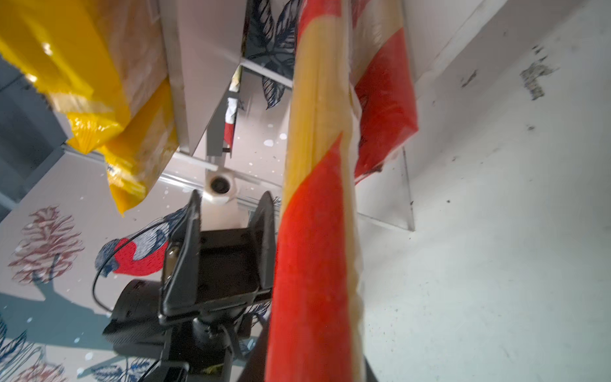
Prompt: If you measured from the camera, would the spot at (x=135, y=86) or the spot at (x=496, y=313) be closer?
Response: The spot at (x=135, y=86)

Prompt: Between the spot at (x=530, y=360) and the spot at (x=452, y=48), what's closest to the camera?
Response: The spot at (x=452, y=48)

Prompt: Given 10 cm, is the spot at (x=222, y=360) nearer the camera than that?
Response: No

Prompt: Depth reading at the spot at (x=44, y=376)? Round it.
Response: 59 cm

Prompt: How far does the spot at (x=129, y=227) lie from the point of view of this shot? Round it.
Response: 81 cm

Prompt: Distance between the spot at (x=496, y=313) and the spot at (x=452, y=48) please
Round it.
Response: 22 cm

